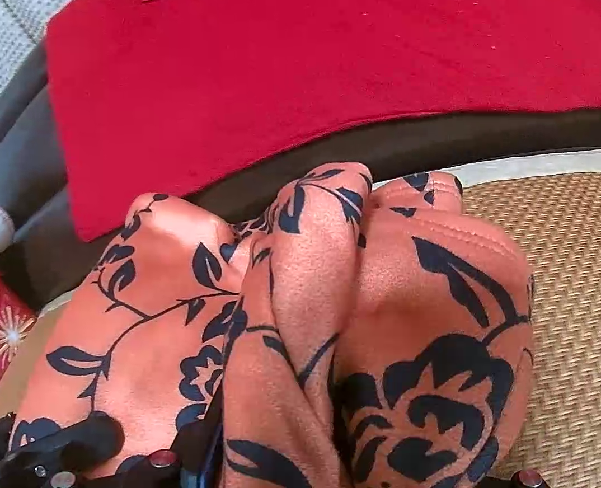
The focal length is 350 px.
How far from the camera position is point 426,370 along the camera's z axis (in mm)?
77

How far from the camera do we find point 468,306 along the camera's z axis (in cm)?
8.3

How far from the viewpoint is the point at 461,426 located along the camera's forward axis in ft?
0.218

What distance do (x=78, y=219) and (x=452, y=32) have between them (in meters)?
0.598

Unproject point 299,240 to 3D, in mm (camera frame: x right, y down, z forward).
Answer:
(0, -1, 99)

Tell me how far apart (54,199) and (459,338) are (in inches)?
26.55

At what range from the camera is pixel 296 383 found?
0.081 m

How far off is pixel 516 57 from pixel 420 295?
345 mm

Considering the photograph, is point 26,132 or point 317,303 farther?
point 26,132

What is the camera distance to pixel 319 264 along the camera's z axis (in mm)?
95

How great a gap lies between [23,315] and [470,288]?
0.732 meters

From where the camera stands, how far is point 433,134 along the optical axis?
1.073ft

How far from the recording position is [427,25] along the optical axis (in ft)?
0.977

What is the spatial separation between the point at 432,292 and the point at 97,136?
1.783 ft

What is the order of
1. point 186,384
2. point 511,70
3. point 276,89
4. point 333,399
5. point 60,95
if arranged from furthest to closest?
point 60,95
point 276,89
point 511,70
point 186,384
point 333,399

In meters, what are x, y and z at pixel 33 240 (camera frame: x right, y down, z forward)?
(-0.536, -0.031, 0.546)

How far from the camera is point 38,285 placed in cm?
57.1

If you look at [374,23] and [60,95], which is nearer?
[374,23]

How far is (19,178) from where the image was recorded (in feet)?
1.863

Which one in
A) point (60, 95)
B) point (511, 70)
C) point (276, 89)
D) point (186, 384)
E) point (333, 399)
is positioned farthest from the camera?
point (60, 95)

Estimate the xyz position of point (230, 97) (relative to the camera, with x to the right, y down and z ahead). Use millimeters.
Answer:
(-82, -179, 384)

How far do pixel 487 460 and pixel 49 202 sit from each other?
0.717m

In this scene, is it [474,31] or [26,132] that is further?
[26,132]
